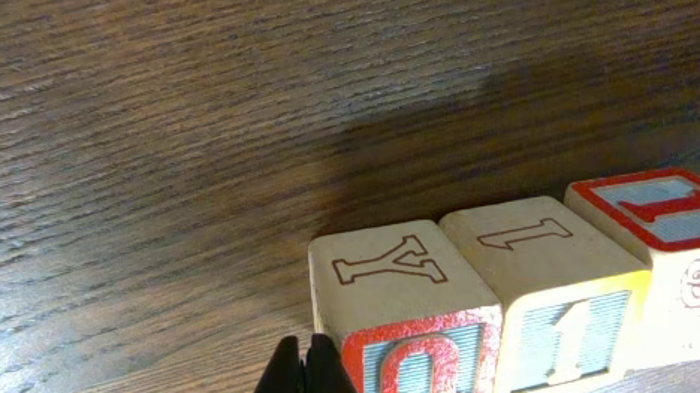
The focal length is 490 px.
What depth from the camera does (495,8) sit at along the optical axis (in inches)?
3.81

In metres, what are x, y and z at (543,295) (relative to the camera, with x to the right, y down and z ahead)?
(0.035, 0.018, 0.092)

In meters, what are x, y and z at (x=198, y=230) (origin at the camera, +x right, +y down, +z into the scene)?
(-0.031, 0.007, 0.098)

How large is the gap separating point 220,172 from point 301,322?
44 millimetres

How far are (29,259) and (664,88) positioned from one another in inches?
5.70

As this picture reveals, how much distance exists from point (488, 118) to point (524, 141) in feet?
0.04

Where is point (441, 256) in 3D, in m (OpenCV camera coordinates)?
(0.019, 0.012, 0.101)

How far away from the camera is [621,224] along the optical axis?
0.10 meters

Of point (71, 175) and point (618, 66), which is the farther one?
point (618, 66)

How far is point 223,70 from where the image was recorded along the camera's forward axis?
86mm

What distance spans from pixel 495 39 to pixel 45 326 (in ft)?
0.36

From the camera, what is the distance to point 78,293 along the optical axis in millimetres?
96

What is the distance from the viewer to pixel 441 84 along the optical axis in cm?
10.1

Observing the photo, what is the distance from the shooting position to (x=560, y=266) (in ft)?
0.32

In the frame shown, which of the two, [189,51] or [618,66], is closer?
[189,51]

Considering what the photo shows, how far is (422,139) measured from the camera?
0.345 ft

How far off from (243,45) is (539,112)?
67 mm

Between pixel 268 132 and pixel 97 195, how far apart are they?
0.04 m

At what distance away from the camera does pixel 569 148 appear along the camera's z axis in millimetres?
118

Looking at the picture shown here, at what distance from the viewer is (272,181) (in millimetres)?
98
